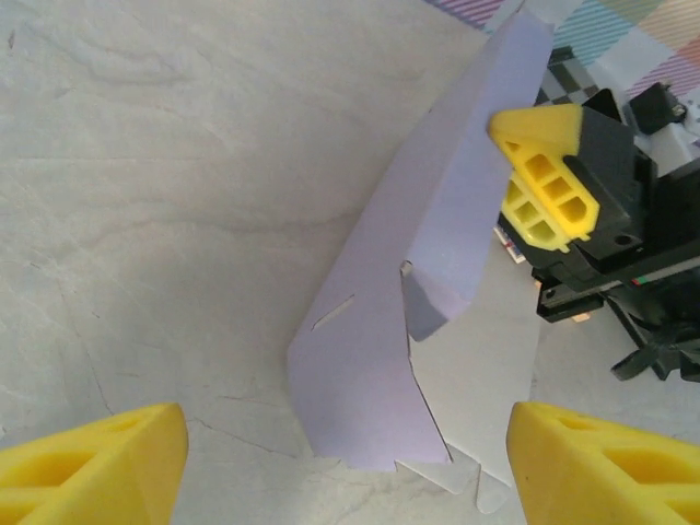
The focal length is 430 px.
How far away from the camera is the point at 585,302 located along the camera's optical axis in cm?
21.3

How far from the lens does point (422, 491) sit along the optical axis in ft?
0.879

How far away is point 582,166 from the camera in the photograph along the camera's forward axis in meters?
0.170

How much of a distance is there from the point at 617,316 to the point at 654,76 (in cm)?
42.0

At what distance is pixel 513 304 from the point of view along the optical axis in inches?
14.51

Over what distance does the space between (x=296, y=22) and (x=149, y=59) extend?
14.6cm

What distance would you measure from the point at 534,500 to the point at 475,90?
0.190m

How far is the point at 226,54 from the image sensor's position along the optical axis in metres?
0.332

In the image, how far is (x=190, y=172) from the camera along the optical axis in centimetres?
28.0

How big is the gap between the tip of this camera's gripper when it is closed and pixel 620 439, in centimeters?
5.1

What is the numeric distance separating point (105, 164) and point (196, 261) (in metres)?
0.080

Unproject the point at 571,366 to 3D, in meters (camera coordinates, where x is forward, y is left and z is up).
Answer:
(0.372, -0.198, -0.090)

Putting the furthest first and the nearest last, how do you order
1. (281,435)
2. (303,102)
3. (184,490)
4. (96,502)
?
(303,102) > (281,435) > (184,490) > (96,502)

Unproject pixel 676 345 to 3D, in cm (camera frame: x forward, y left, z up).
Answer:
(20.2, -15.8, -3.9)

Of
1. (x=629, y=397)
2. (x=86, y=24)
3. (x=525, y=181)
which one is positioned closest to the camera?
(x=525, y=181)

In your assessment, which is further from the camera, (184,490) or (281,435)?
(281,435)

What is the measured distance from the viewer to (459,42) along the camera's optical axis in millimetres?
495

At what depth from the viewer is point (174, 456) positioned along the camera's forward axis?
88 mm

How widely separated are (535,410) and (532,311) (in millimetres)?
320

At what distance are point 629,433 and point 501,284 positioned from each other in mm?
309

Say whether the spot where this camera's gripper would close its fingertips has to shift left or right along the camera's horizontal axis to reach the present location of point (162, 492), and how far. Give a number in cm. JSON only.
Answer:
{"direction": "left", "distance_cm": 3.6}

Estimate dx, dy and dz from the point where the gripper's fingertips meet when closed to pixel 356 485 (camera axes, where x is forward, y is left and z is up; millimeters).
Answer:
(159, -6, -95)

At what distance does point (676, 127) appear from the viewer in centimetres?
22.4

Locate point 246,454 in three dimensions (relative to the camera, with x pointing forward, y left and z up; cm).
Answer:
(23.2, 5.3, -10.3)

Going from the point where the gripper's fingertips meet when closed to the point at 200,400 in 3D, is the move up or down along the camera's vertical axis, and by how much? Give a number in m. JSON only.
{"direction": "down", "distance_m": 0.039}

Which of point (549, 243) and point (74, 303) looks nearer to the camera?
point (549, 243)
